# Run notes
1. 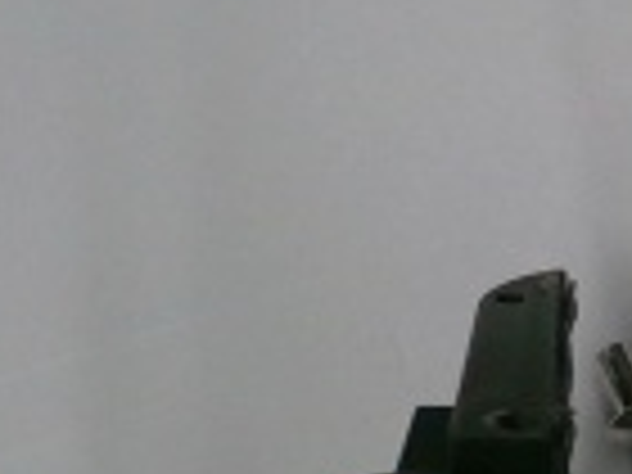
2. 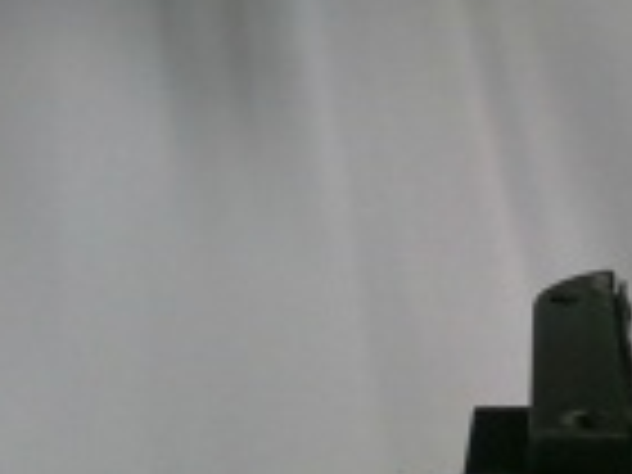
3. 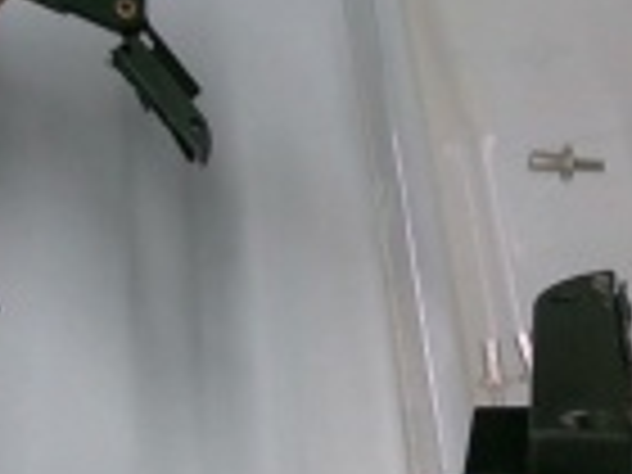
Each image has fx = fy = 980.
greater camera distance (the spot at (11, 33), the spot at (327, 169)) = The spot at (11, 33)
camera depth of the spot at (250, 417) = 372 millimeters
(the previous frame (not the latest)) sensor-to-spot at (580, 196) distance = 259 millimeters
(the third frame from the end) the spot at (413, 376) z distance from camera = 125 millimeters
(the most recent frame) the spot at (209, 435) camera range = 374 millimeters
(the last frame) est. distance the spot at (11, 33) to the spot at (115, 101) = 66 millimeters
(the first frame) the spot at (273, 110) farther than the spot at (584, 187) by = 23 millimeters
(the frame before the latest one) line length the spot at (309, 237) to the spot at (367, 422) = 59 millimeters
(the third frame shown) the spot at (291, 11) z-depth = 451 millimeters
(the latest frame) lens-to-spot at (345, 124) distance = 418 millimeters
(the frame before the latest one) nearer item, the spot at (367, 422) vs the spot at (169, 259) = The spot at (367, 422)
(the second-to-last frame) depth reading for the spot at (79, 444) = 287 millimeters
